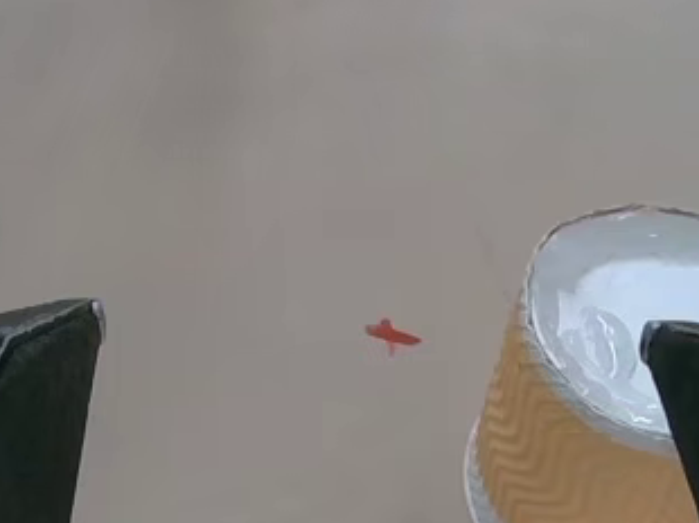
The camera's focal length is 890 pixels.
**farther from camera: point (591, 34) or point (39, 400)?**
Probably point (591, 34).

**farther from camera: point (368, 154) or point (34, 476)?**
Probably point (368, 154).

**farther from camera: point (52, 508) or point (449, 5)?**
Probably point (449, 5).

**How far does the camera sit from point (165, 14) (cm)?**
37.0 cm from the camera.

**Please estimate how far point (449, 5) lies from point (39, 400). Give it in cm.**
Around 31.4 cm.

